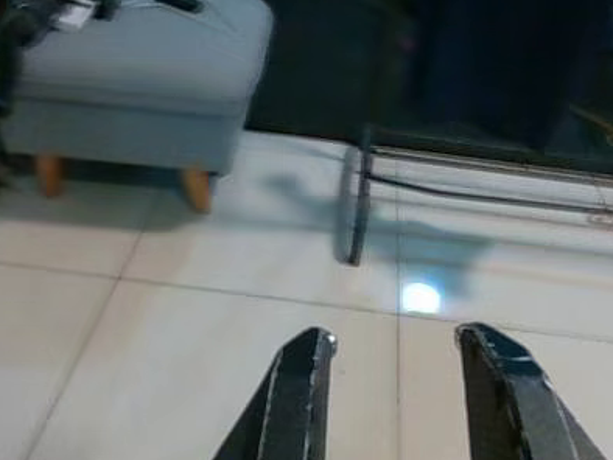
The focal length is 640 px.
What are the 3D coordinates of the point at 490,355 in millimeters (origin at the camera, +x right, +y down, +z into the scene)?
(26, 18, 89)

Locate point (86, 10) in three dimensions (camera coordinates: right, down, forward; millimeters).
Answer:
(-394, -395, 1200)

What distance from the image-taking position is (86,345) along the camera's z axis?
103.3cm

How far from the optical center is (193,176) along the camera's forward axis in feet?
4.131

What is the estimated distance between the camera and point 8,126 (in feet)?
3.779

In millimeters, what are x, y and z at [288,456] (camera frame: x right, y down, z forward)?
(-2, 27, 76)

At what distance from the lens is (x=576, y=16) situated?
3.190ft

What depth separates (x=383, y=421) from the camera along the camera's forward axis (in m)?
0.961

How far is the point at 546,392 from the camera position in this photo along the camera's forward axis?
0.081m

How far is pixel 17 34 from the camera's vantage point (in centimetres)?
106.7

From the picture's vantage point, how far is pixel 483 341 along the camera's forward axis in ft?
0.308

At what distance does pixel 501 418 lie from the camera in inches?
3.16

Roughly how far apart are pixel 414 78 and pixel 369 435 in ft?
2.070
